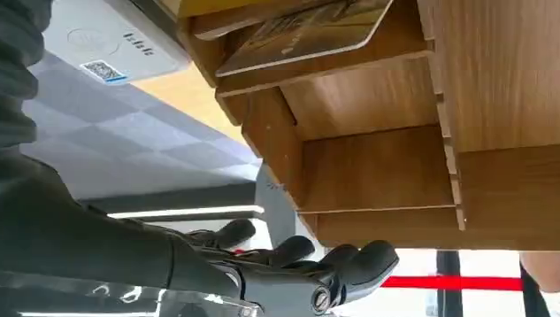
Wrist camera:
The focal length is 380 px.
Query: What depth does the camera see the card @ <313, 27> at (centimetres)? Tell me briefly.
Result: Around 12.5 centimetres.
